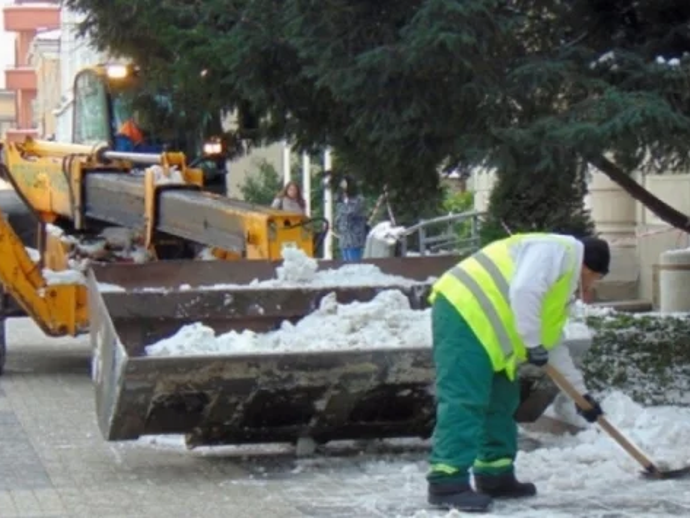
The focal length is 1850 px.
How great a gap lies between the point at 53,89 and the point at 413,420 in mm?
50434

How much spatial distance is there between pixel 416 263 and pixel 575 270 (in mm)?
2640

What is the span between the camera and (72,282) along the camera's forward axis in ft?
43.7

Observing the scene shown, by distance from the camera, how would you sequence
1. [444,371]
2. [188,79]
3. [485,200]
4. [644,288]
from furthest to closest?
[485,200]
[644,288]
[188,79]
[444,371]

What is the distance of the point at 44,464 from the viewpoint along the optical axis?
373 inches

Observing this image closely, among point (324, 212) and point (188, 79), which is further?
point (324, 212)

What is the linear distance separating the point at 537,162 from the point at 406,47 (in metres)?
0.87

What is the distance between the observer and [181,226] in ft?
37.1

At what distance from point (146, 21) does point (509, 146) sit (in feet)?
11.0

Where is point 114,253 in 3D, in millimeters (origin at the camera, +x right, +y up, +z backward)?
(-1690, 43, -13533)

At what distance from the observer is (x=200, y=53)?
10774mm

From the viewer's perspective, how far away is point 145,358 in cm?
848

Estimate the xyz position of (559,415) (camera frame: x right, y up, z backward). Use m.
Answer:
(1.13, -0.82, -9.69)

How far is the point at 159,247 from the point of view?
12173 millimetres

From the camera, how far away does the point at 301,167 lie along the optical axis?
29.7m

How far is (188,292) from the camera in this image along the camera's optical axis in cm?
962

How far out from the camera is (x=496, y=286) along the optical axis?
26.1 ft

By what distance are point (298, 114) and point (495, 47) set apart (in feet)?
6.73

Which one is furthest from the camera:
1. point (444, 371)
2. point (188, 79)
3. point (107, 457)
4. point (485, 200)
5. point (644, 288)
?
point (485, 200)

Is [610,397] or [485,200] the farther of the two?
[485,200]

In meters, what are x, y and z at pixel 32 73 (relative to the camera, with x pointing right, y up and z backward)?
(-11.91, 7.07, -70.45)

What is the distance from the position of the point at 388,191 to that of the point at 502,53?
2.62m

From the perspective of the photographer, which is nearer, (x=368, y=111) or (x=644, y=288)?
(x=368, y=111)
